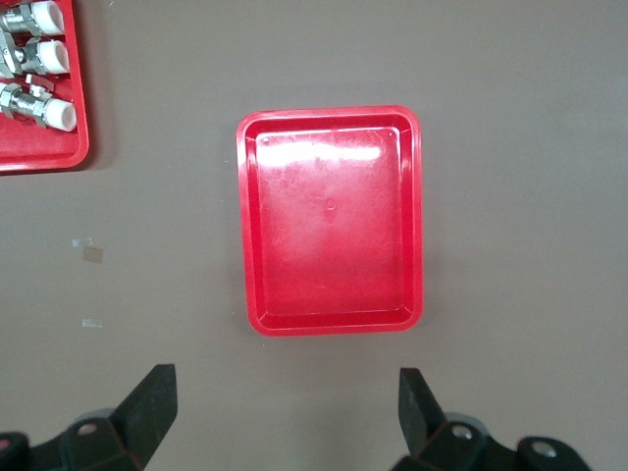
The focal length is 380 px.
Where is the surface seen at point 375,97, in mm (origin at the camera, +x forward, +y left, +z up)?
(559, -87, 206)

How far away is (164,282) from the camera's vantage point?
23.38 inches

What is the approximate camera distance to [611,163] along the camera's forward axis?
1.871 feet

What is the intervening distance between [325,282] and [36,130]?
48.8 cm

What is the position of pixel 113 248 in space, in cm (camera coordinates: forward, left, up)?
(58.7, 31.6, -1.8)

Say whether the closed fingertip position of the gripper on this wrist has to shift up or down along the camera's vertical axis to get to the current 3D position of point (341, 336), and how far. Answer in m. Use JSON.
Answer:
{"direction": "down", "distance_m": 0.098}

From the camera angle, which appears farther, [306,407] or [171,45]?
[306,407]

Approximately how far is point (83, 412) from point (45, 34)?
22.77 inches

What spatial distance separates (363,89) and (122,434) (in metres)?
0.539

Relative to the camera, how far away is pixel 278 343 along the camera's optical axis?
60.6cm

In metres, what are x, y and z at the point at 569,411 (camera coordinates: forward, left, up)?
(0.619, -0.417, -0.288)

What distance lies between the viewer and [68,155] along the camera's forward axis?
55.8 centimetres

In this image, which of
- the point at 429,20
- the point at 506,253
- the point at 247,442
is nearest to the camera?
the point at 429,20

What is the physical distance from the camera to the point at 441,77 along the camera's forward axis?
0.555 metres

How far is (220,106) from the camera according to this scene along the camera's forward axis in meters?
0.561

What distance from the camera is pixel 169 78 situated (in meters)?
0.556

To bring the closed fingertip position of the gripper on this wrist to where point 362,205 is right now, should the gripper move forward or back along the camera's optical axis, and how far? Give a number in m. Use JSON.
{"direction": "forward", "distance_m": 0.414}

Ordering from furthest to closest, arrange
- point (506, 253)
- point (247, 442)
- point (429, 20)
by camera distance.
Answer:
point (247, 442) → point (506, 253) → point (429, 20)

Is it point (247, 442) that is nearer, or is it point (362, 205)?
point (362, 205)

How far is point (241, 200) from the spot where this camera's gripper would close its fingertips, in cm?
41.1

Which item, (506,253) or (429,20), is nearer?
(429,20)

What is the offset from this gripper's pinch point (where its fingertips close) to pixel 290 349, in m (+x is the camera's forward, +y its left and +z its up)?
(0.443, 0.030, -0.121)

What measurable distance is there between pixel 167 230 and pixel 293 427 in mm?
380

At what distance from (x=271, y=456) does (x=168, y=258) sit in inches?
14.59

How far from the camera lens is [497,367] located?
2.002 feet

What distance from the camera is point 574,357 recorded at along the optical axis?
60.8cm

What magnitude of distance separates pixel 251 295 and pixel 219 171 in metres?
0.194
